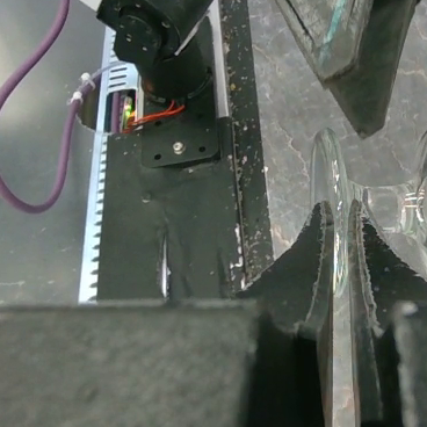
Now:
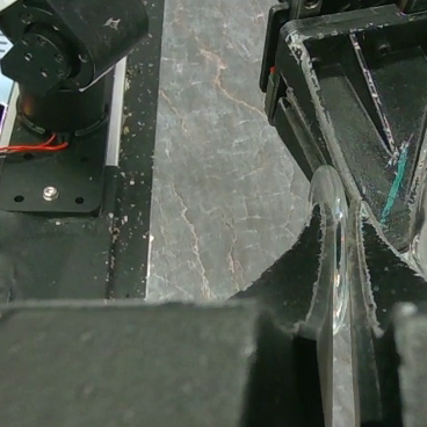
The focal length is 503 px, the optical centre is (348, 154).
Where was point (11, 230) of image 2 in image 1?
[157, 182]
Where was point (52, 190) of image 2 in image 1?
[180, 145]
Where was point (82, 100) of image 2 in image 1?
[186, 66]
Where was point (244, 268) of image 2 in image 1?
[350, 180]
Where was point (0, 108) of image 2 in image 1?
[133, 92]
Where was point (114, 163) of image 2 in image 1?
[225, 114]
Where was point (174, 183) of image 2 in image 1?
[278, 120]
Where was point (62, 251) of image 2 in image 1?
[197, 191]
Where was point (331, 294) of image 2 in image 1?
on the gripper
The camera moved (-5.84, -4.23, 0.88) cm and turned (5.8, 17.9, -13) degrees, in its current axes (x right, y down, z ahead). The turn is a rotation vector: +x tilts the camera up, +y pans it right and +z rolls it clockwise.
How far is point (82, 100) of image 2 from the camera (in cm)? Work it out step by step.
Match in image 1: (186, 66)
Lens distortion: small
Corrected for the turn = (186, 66) rotated by (-5.8, -17.9, 13) degrees = (16, 49)
Parallax in x = 16 - 82 = -66 px
Pixels from centre = 16 - 348 = -332 px
Depth = (focal length * move right - pixels from centre * move ahead) / parallax = (503 * (-5.84) - (-332) * 0.88) / (-66) = (-2937.52 - (-292.16)) / (-66) = -2645.36 / (-66) = 40.1 cm
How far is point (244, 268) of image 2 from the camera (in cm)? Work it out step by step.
Match in image 1: (350, 180)
Lens distortion: small
Corrected for the turn = (350, 180) rotated by (-5.8, -17.9, 13) degrees = (176, 215)
Parallax in x = 176 - 244 = -68 px
Pixels from centre = 176 - 348 = -172 px
Depth = (focal length * move right - pixels from centre * move ahead) / parallax = (503 * (-5.84) - (-172) * 0.88) / (-68) = (-2937.52 - (-151.36)) / (-68) = -2786.16 / (-68) = 41.0 cm
